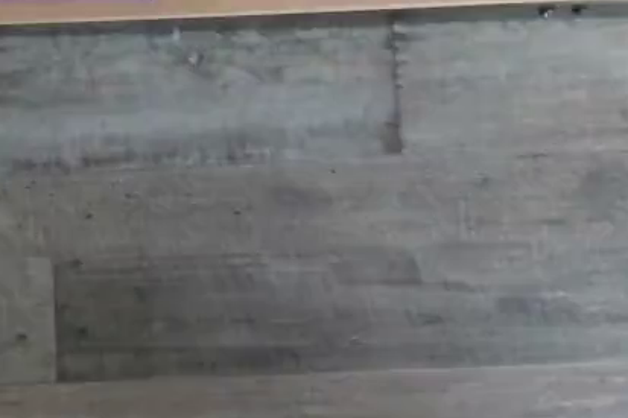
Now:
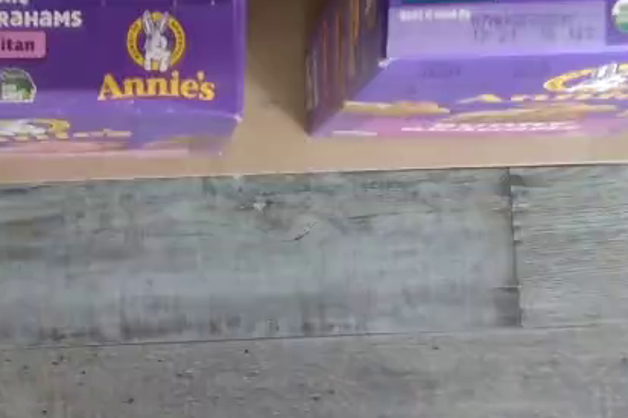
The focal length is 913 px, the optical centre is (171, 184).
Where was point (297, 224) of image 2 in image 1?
[223, 75]
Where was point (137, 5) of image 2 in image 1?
out of view
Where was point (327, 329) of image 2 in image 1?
[247, 158]
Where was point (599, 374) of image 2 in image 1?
[465, 190]
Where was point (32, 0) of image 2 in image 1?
out of view
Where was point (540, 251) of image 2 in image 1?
[418, 93]
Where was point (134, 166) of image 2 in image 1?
[86, 9]
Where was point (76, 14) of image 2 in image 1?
out of view
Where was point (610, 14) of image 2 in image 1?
out of view
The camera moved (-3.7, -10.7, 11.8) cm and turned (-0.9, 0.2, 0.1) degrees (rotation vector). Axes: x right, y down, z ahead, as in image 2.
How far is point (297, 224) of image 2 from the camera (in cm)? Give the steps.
Match in image 1: (223, 75)
Lens distortion: small
Without the rotation = (223, 75) rotated by (0.9, -0.2, -0.1) degrees = (220, 60)
Disparity in y = 60 − 224 = -164 px
Pixels from centre = 60 − 184 = -124 px
Depth = (focal length × move down − pixels from centre × move ahead) ÷ disparity = (913 × (-10.7) − (-124) × 11.8) ÷ (-164) = (-9769.1 − (-1463.2)) ÷ (-164) = -8305.9 ÷ (-164) = 50.6 cm
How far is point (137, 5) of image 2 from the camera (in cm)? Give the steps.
Match in image 1: out of view, so can't triangulate
Depth by eye ≈ 24.5 cm
